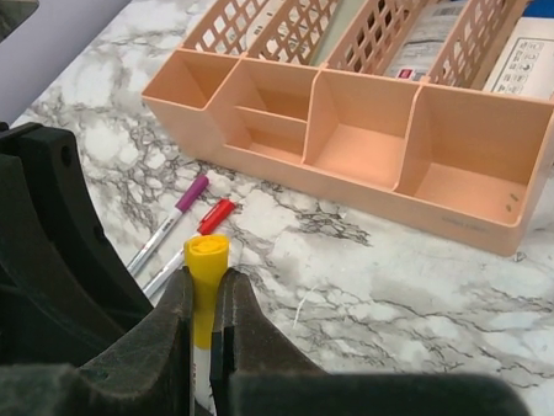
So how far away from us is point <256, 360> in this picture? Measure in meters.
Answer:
Around 0.080 meters.
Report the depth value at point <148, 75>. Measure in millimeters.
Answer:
Looks like 613 millimeters.
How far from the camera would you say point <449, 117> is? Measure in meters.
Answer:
The camera is 0.353 meters from point <449, 117>.
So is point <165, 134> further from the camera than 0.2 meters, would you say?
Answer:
yep
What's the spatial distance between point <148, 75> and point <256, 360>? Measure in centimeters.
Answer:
I get 59.0 centimeters.
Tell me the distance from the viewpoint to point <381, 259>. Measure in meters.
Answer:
The depth is 0.377 meters.
